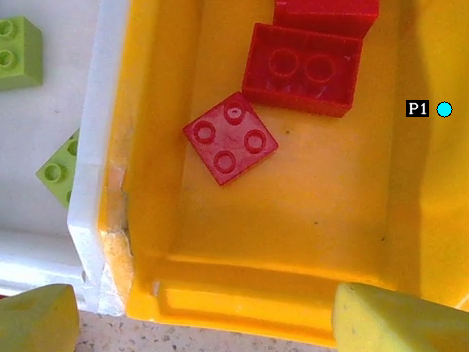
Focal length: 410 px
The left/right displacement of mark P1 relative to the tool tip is 8.5 cm right.
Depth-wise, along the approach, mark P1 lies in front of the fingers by 6.6 cm.
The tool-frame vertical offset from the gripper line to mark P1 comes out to 2.4 cm up.
